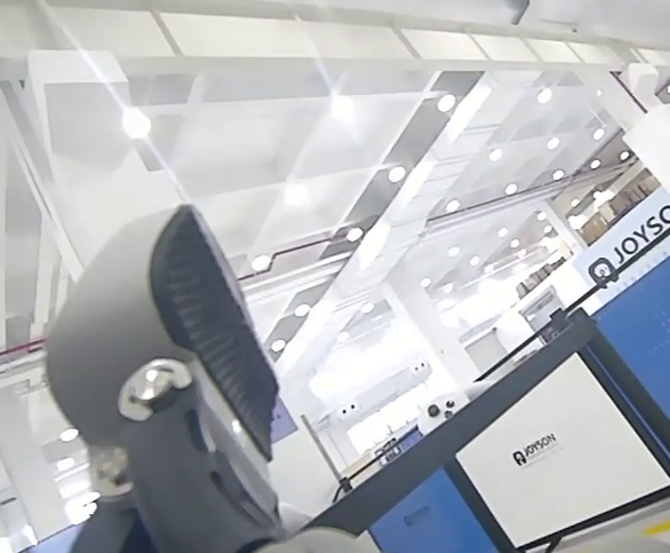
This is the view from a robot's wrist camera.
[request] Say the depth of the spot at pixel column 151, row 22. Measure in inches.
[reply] ~250.2 inches
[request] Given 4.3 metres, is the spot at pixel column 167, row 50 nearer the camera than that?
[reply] no
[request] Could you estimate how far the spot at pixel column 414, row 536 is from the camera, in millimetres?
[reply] ~3884 millimetres
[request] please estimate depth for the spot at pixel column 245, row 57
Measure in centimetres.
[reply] ~672.4 centimetres
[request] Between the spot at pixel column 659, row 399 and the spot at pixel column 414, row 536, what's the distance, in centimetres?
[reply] ~209.7 centimetres
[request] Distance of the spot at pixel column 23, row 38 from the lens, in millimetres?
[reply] ~5610 millimetres
